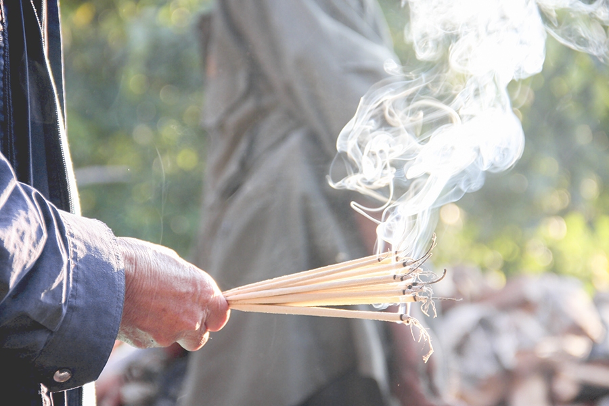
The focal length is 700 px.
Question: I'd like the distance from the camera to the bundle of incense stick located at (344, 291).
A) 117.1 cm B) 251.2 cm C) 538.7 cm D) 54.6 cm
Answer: D)

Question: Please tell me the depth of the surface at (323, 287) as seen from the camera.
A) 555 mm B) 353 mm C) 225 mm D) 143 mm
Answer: A)

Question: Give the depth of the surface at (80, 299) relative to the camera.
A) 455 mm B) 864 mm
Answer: A)

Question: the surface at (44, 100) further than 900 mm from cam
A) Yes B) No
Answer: B)

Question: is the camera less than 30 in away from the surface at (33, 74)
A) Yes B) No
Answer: A)

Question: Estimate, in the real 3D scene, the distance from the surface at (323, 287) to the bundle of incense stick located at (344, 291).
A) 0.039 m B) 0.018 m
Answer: B)

